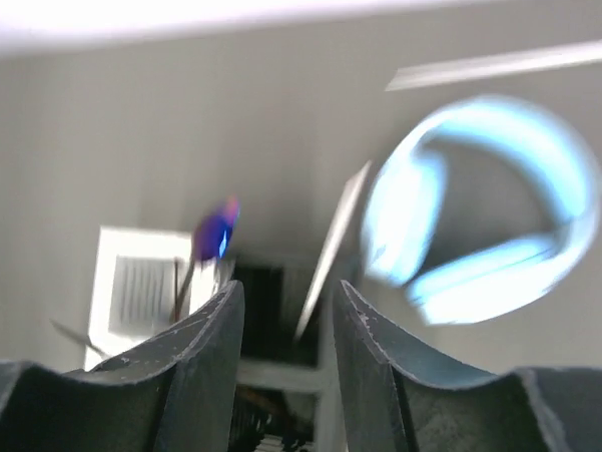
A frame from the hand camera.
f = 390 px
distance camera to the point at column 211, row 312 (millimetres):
106
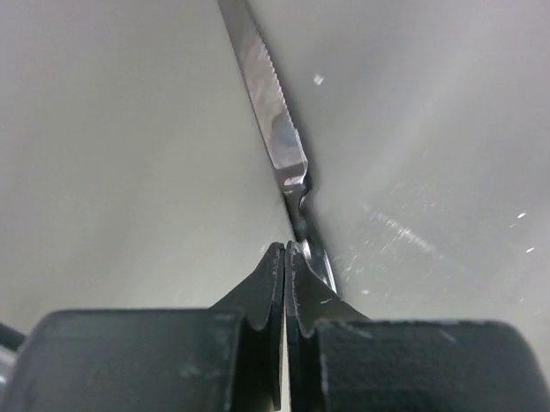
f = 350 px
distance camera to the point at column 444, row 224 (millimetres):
185
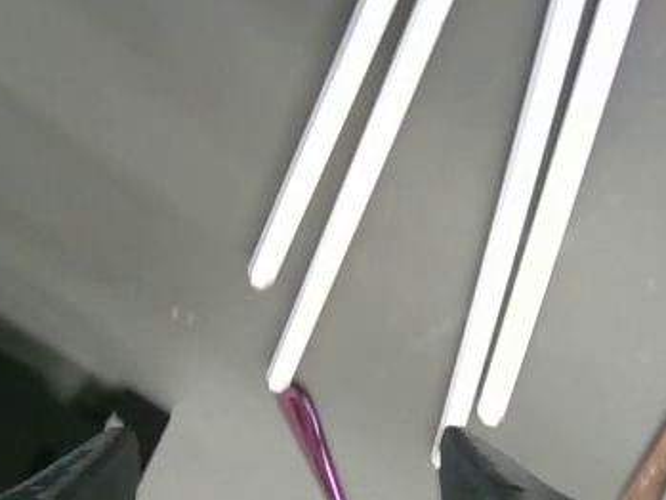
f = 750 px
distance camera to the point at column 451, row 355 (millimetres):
218
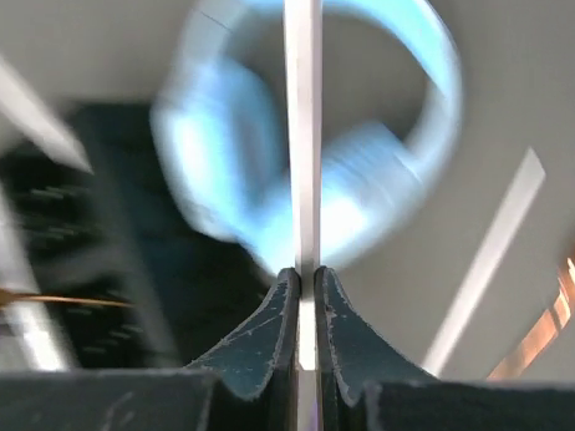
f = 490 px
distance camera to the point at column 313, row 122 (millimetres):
102
